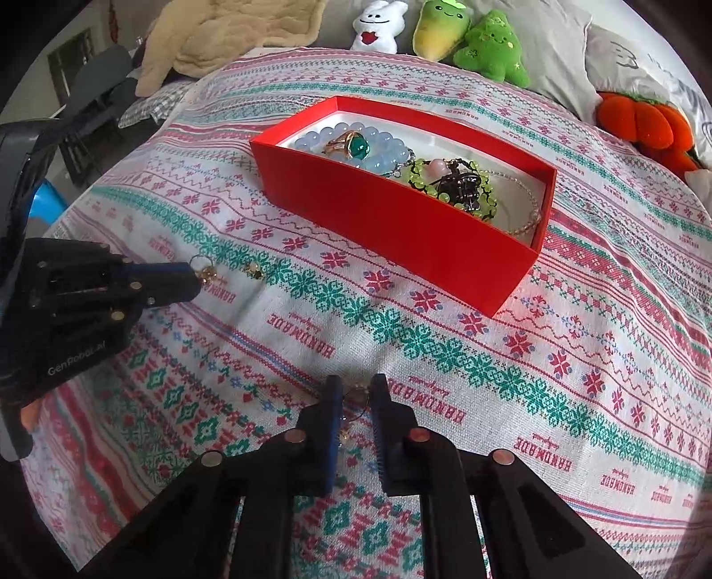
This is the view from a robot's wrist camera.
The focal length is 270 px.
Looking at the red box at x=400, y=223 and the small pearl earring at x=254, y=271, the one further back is the small pearl earring.
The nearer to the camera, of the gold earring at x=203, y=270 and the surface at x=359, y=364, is the surface at x=359, y=364.
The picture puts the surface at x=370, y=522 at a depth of 89 mm.
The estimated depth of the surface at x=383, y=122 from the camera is 168 mm.
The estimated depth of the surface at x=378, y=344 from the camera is 131 mm.
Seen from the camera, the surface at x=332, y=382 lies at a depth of 111 mm.
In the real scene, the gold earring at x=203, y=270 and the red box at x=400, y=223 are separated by 128 mm, point to point.
